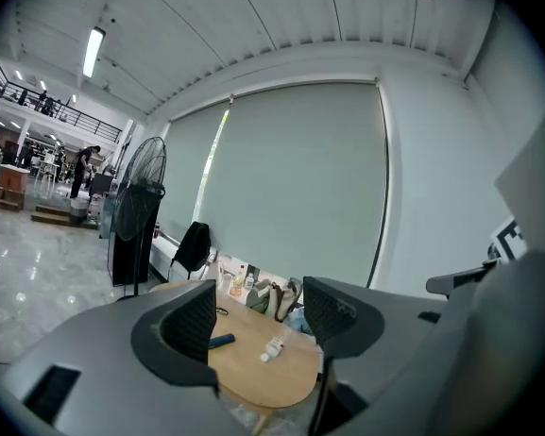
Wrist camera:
### distance from camera to point (219, 230)?
134.6 cm.

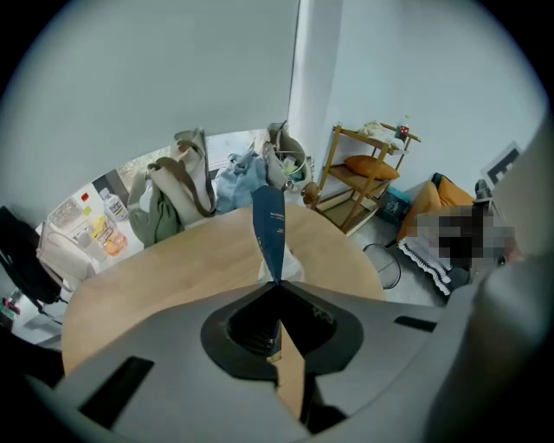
### distance from camera to point (356, 187)?
55.0 cm.

